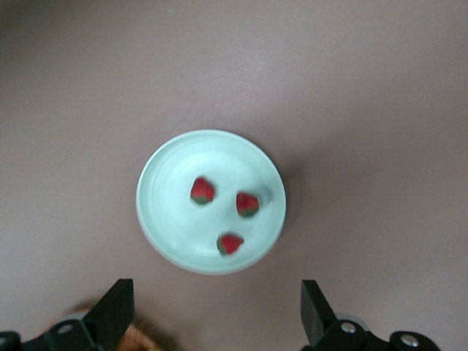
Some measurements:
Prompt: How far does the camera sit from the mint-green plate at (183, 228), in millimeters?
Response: About 399 mm.

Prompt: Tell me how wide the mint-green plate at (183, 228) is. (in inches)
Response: About 7.7 in.

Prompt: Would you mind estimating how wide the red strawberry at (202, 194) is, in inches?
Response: About 1.1 in.

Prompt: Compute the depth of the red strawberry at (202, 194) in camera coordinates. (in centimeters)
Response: About 35.9 cm.

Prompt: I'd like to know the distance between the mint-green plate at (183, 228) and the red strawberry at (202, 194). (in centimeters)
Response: About 7.2 cm.

